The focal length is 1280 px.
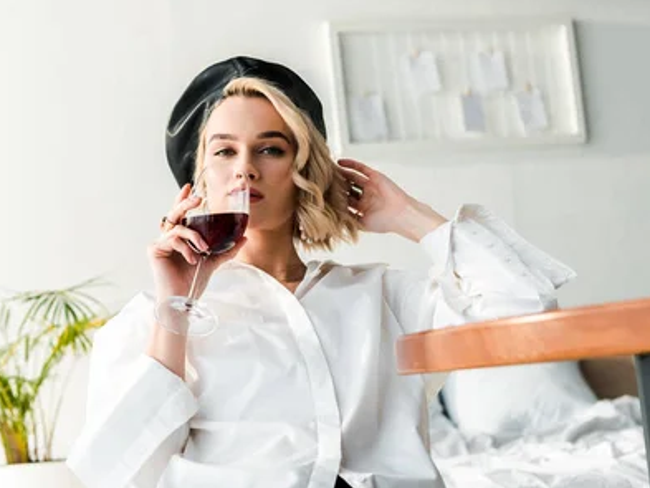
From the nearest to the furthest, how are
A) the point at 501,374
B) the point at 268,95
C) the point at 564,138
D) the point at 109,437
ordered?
1. the point at 109,437
2. the point at 268,95
3. the point at 501,374
4. the point at 564,138

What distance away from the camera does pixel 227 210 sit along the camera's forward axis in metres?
1.62

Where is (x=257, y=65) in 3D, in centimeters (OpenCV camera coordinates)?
(-10, -27, 196)

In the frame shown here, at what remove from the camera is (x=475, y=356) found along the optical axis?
0.73 metres

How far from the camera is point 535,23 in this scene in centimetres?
489

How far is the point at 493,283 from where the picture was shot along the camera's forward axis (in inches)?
68.0

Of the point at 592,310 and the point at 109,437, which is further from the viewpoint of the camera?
the point at 109,437

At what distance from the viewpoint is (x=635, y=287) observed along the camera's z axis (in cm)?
489

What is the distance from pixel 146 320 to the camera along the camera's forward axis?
1801 mm

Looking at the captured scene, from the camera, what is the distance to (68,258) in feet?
13.8

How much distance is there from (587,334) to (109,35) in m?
3.86

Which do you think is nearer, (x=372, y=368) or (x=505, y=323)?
(x=505, y=323)

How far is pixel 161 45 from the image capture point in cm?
440

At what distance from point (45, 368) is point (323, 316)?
78.8 inches

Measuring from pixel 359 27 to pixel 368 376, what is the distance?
3.11 m

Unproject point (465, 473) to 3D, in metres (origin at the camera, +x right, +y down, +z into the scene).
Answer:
(0.34, 0.55, 3.07)

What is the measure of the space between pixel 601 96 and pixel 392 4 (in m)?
0.90

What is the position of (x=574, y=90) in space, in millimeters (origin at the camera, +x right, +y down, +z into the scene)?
(944, -581, 4882)

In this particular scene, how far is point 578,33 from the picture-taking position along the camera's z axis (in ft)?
16.3

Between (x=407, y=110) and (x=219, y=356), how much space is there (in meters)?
3.08

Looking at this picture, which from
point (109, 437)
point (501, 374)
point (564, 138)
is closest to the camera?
point (109, 437)

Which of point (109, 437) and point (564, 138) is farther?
point (564, 138)

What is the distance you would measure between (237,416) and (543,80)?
3460 mm
